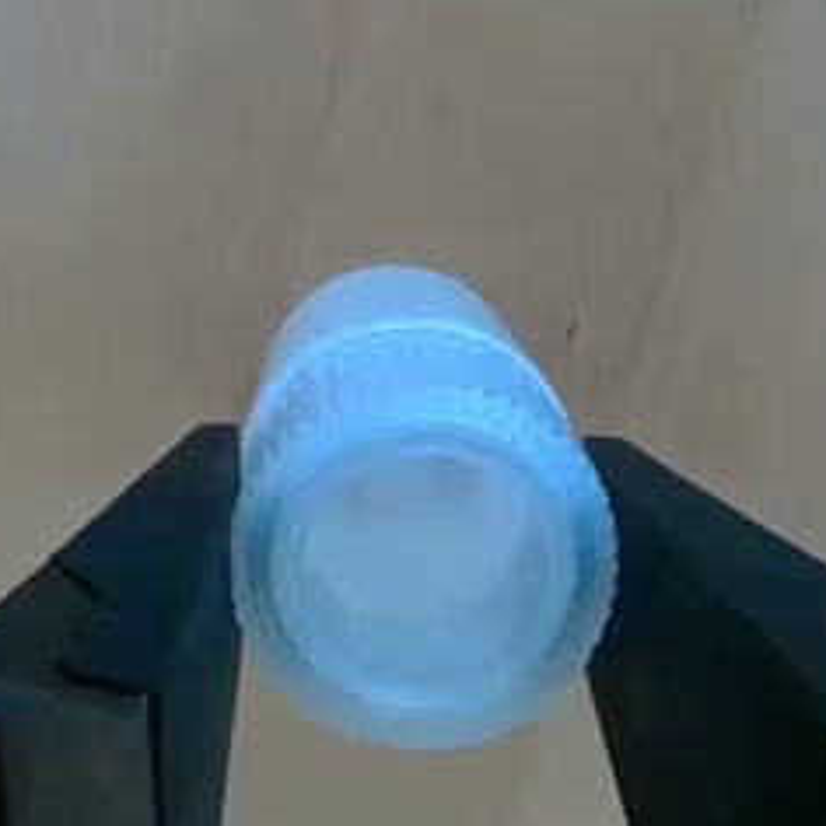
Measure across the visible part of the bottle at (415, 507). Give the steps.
Real size: about 2.8 cm
Edges: (239, 507), (607, 507)
Size in pixels = 607 - 239 = 368 px
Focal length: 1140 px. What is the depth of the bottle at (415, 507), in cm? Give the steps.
Distance from the camera = focal length * real size / size in pixels = 1140 * 2.8 / 368 = 8.7 cm
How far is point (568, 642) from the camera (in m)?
0.087
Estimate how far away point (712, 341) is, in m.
0.146
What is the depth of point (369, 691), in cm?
8.7
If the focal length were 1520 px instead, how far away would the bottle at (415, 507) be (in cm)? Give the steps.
Distance from the camera = focal length * real size / size in pixels = 1520 * 2.8 / 368 = 11.6 cm
